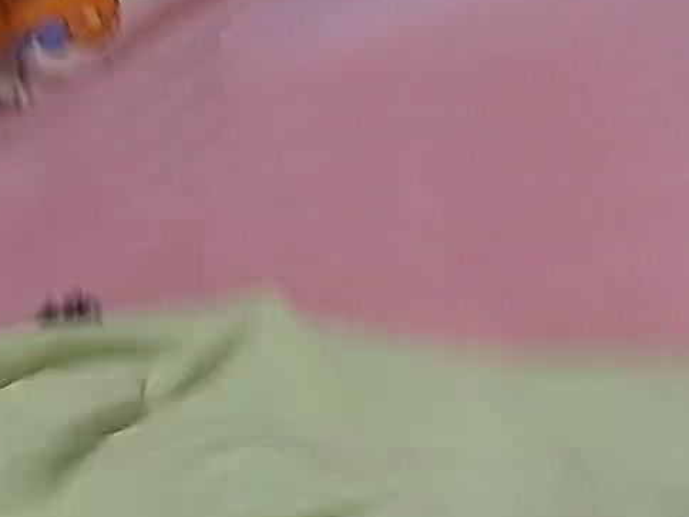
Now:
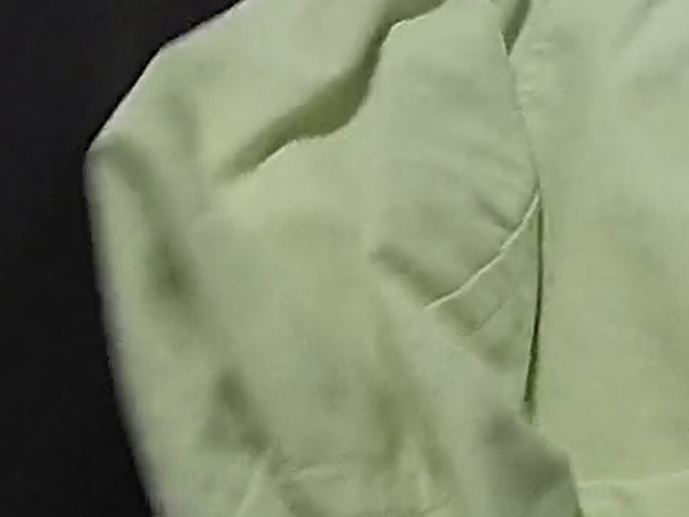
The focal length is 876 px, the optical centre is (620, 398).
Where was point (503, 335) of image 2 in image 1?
out of view
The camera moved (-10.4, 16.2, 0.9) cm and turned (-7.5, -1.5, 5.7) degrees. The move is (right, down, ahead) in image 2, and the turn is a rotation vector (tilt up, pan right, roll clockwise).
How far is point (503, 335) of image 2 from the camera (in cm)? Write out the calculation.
Match in image 1: out of view, so can't triangulate
Depth by eye: about 15.3 cm
